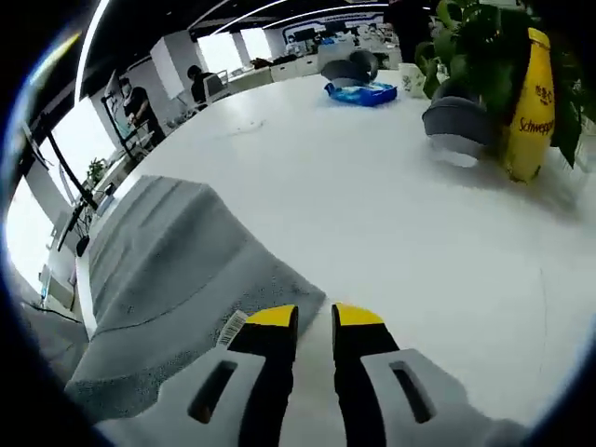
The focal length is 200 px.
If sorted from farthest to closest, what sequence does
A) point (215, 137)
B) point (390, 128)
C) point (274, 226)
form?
point (215, 137)
point (390, 128)
point (274, 226)

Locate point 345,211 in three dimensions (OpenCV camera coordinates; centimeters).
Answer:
(3.5, -0.5, 18.3)

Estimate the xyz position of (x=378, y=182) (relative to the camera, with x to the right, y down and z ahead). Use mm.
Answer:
(74, -36, 198)

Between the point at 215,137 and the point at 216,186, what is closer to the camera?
the point at 216,186

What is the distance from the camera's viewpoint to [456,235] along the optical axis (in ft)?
0.448

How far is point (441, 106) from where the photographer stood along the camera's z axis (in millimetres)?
149

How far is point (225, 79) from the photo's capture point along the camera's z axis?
2196mm

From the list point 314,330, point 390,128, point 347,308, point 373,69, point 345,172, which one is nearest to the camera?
point 347,308

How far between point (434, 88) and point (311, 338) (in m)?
0.409

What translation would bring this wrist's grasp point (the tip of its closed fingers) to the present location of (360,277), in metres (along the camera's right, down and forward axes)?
(0.028, -0.010, 0.012)

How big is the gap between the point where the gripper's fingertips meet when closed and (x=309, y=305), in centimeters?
1.4

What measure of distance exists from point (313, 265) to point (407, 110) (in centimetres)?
34.6

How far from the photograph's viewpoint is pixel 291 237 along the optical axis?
6.98 inches

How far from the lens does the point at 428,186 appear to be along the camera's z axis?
0.586ft

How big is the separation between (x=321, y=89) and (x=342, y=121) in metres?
0.284

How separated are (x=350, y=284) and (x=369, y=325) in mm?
57

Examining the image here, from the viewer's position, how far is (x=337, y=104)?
38.0 centimetres

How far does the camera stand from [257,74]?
7.606 feet

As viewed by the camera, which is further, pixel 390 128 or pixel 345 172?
pixel 390 128

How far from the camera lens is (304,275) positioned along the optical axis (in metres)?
0.151

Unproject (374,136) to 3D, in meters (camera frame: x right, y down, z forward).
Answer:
(0.096, -0.118, 0.260)

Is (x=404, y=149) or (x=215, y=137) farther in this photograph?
(x=215, y=137)

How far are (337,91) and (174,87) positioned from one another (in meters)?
4.670

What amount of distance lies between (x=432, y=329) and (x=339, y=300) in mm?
73

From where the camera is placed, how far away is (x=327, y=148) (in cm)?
26.3

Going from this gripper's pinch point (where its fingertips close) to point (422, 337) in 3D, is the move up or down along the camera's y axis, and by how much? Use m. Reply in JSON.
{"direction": "down", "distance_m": 0.026}

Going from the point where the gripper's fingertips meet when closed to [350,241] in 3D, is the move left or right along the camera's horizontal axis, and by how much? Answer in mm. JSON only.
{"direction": "right", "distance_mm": 24}
